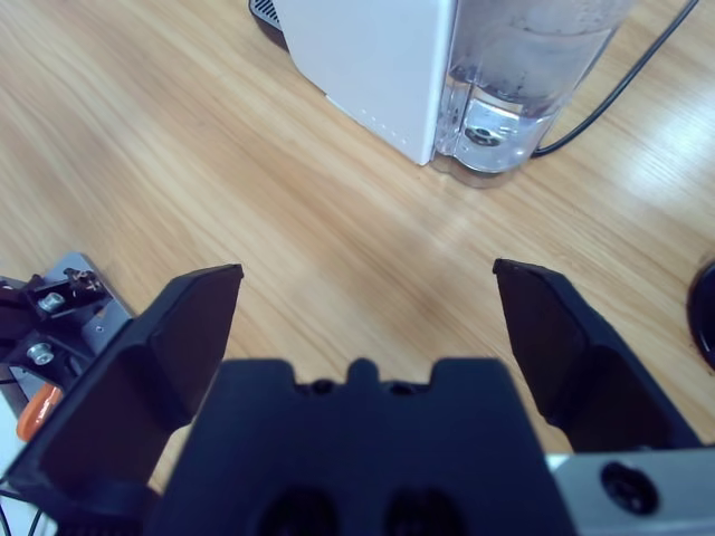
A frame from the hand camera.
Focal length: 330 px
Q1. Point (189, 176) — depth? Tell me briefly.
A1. Roughly 320 mm.

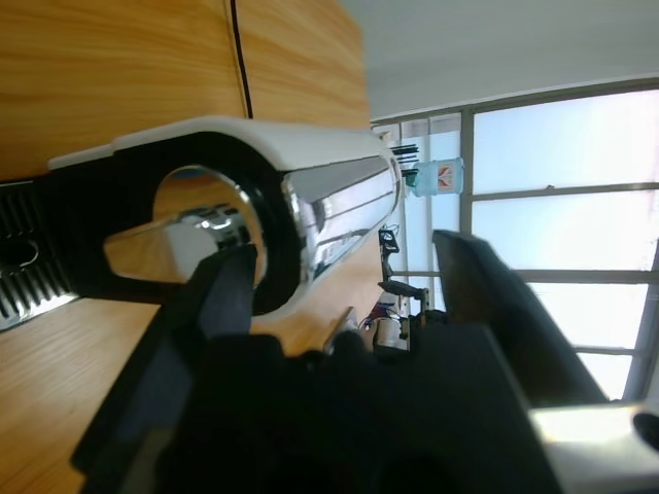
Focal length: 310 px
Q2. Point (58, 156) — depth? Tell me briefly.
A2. Roughly 223 mm.

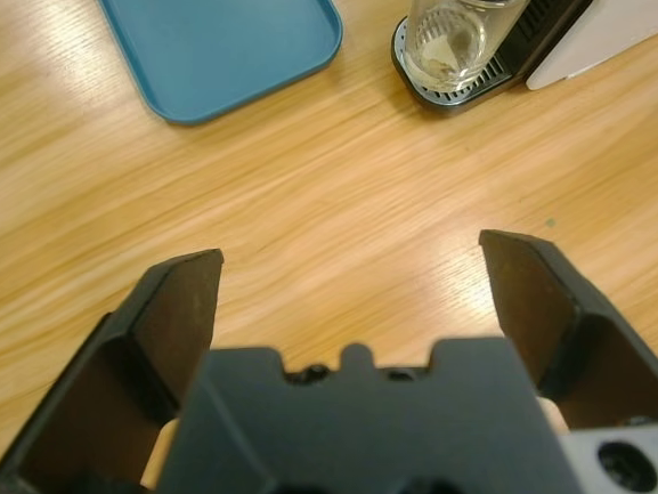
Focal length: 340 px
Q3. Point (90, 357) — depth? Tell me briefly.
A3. Roughly 68 mm.

